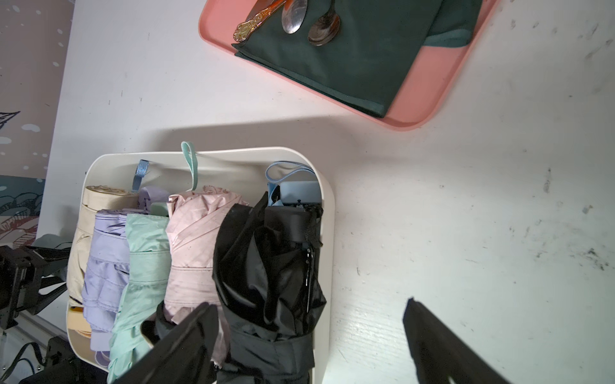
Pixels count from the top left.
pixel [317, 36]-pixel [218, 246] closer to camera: Pixel [218, 246].
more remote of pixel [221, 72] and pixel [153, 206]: Pixel [221, 72].
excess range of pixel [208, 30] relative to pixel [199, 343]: 10.5 inches.
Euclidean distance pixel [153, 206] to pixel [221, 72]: 8.5 inches.
